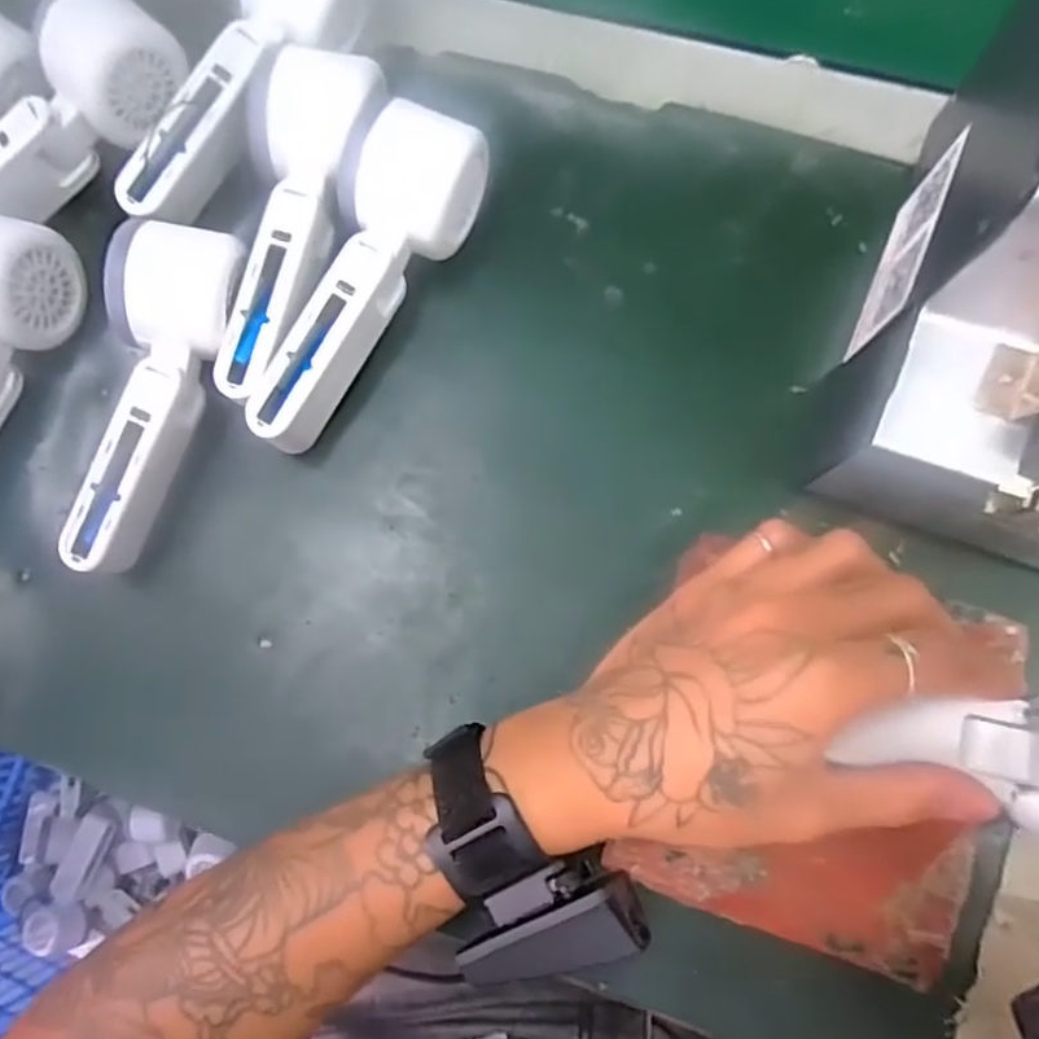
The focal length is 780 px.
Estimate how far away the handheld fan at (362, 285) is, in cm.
36.6
